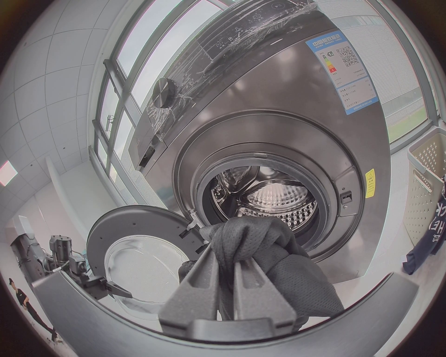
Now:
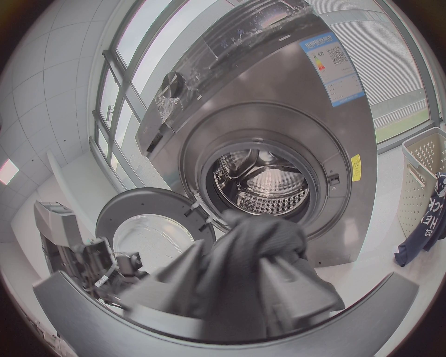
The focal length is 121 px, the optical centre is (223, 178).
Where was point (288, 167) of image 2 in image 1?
[290, 181]
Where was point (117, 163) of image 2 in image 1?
[116, 174]
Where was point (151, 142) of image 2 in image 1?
[143, 155]
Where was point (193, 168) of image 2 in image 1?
[188, 185]
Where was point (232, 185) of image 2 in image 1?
[232, 201]
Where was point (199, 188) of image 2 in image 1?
[196, 207]
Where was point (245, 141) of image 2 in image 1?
[246, 156]
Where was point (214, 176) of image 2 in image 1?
[212, 193]
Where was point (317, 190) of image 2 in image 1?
[328, 209]
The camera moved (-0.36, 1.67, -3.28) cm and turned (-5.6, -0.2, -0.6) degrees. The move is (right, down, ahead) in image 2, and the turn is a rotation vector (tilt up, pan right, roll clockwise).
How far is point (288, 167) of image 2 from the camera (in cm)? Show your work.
Match in image 1: (290, 181)
Lens distortion: too large to triangulate
Estimated depth ~ 50.8 cm
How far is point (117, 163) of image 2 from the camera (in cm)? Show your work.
Match in image 1: (116, 174)
Lens distortion: too large to triangulate
Estimated depth ~ 230.4 cm
